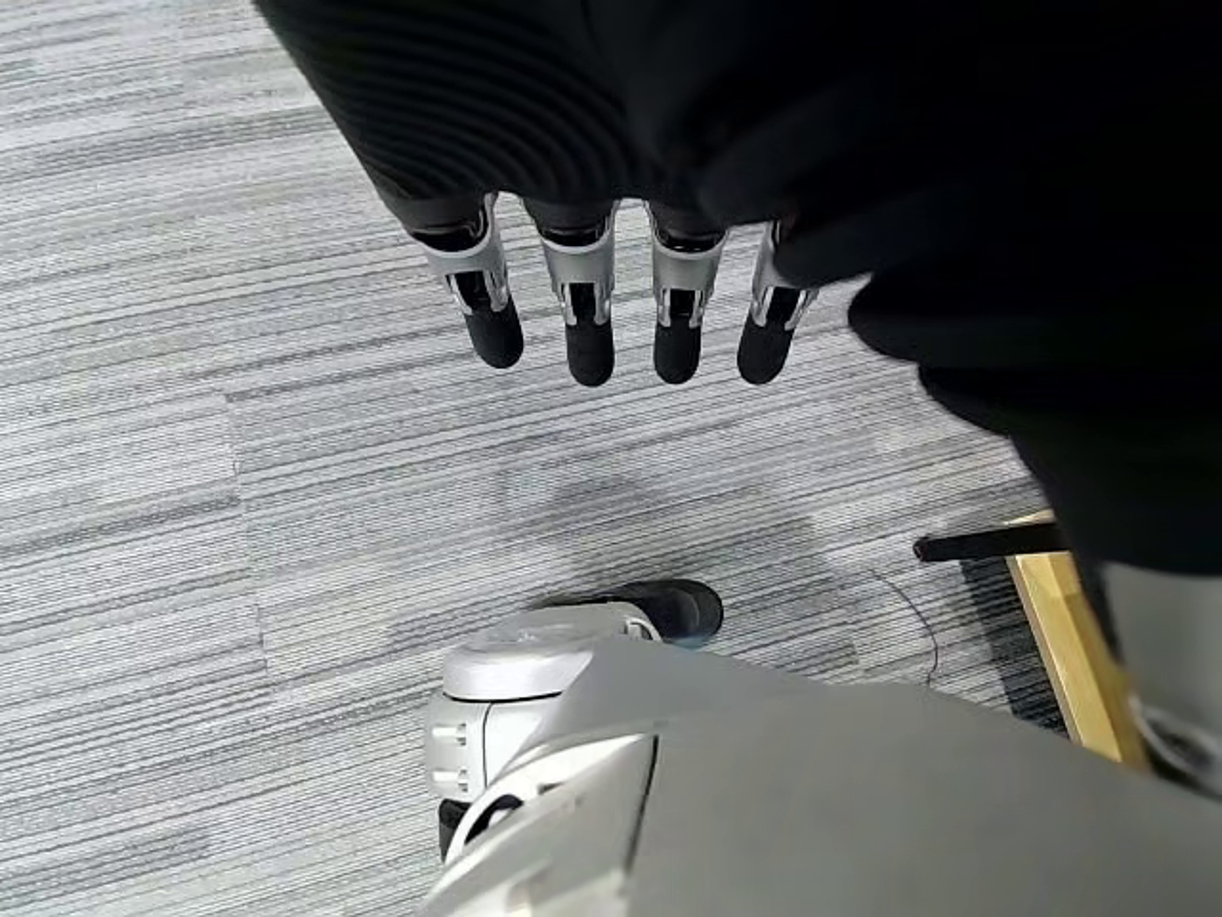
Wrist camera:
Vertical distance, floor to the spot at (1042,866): 50 centimeters
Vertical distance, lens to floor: 58 centimeters
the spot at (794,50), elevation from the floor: 54 centimeters
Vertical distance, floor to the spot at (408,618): 0 centimeters
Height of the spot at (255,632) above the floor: 0 centimeters
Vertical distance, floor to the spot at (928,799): 48 centimeters
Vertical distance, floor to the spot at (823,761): 47 centimeters
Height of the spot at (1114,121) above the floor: 54 centimeters
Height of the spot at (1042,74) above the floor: 55 centimeters
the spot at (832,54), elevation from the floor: 54 centimeters
